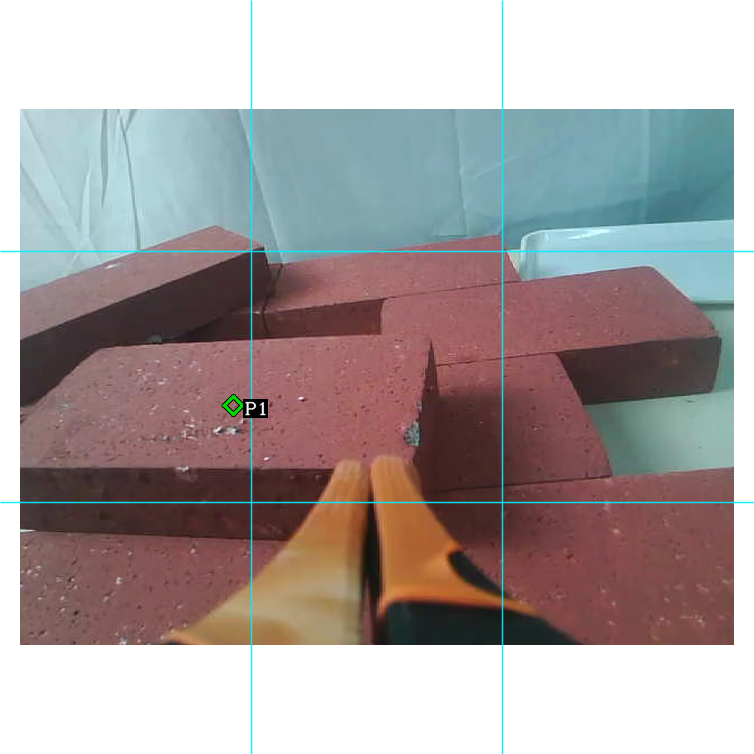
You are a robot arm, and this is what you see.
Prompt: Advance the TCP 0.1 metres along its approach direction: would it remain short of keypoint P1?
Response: Yes

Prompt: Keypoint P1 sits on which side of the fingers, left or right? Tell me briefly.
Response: With respect to the fingers, keypoint P1 is located on the left.

